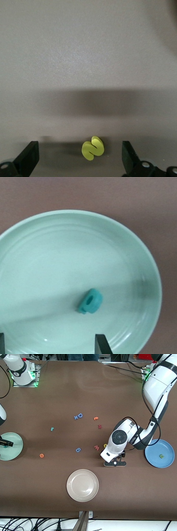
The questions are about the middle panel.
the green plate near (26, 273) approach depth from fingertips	5.9 cm.
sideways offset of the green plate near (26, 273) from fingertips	2.9 cm left.
